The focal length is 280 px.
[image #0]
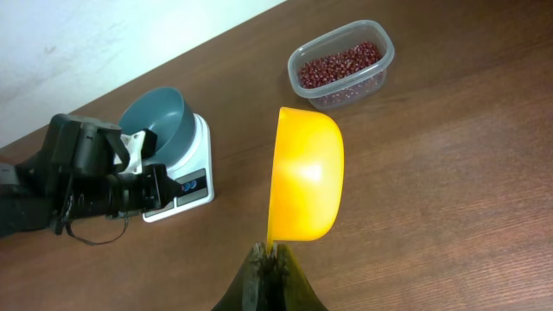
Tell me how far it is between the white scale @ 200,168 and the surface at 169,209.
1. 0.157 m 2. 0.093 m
2. 0.093 m
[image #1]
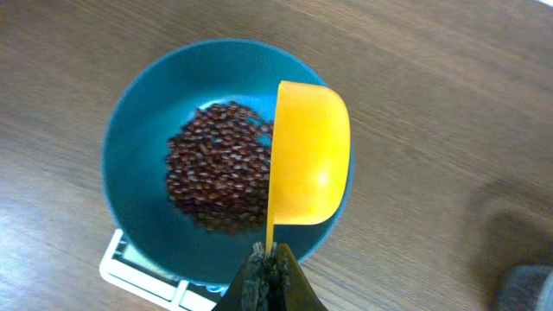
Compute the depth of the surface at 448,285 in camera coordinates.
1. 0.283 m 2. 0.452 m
1. 0.283 m
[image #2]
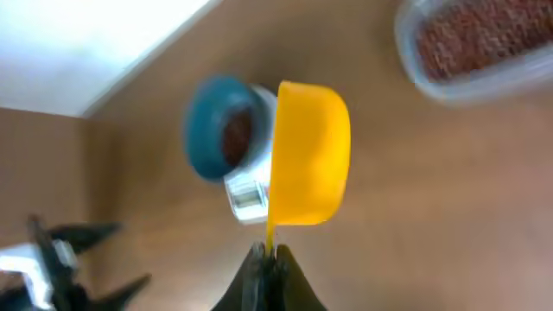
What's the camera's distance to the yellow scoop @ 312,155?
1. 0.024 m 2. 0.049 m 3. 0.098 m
3. 0.098 m
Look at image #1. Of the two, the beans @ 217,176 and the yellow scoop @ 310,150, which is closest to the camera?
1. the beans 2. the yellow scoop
2. the yellow scoop
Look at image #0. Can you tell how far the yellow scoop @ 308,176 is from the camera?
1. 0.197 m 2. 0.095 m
2. 0.095 m
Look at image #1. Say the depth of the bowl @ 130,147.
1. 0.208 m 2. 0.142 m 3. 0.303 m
1. 0.208 m
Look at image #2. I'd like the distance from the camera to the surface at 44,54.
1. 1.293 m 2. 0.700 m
2. 0.700 m
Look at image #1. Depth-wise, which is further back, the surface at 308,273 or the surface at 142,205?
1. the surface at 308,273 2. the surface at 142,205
1. the surface at 308,273
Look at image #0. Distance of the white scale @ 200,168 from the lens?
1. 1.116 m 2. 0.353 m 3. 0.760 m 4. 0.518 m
4. 0.518 m
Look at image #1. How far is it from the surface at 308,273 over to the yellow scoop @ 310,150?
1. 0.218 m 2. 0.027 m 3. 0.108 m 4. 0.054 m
1. 0.218 m
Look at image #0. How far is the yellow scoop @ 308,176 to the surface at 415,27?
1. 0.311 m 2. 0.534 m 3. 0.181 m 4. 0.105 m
2. 0.534 m
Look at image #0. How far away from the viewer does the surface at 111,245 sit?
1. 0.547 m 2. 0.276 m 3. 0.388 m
1. 0.547 m
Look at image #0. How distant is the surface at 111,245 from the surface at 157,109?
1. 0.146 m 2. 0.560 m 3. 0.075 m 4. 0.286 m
4. 0.286 m
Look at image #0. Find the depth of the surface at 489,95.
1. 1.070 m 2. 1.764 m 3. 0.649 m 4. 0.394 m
4. 0.394 m
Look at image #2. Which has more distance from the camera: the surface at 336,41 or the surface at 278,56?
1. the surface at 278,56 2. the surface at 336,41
1. the surface at 278,56
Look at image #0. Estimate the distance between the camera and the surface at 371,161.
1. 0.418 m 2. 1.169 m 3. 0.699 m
1. 0.418 m
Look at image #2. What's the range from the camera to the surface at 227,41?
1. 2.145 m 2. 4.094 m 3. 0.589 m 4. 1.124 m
3. 0.589 m
